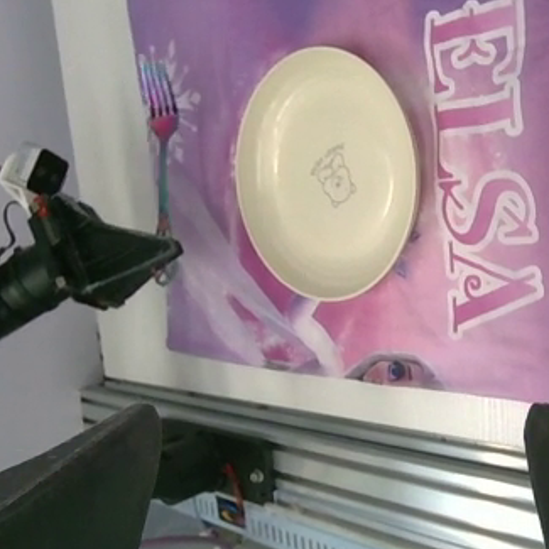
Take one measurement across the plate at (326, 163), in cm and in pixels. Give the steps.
True size ≈ 19.6 cm
Opposite edges: (326, 48), (326, 299)
Size in pixels = 299 - 48 = 251 px
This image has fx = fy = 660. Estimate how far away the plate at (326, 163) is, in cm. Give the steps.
Distance = focal length * true size / size in pixels = 660 * 19.6 / 251 = 51.5 cm
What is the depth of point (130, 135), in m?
0.739
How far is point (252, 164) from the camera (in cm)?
58.7
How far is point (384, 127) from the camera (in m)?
0.500
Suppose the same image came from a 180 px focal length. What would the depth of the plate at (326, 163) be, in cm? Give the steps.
Distance = focal length * true size / size in pixels = 180 * 19.6 / 251 = 14.1 cm
